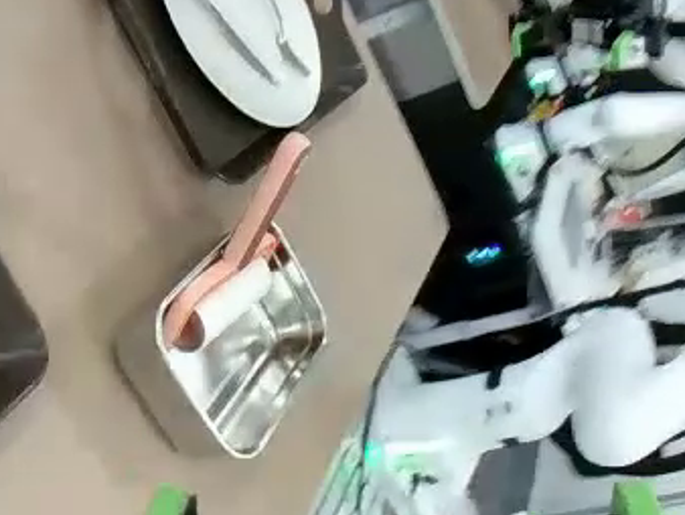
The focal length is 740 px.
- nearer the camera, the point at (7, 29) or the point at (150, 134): point at (7, 29)
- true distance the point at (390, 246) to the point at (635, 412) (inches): 14.1
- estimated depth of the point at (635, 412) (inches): 32.1
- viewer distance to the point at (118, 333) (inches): 19.2
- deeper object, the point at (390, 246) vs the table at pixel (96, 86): point at (390, 246)
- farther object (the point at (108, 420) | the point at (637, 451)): point at (637, 451)
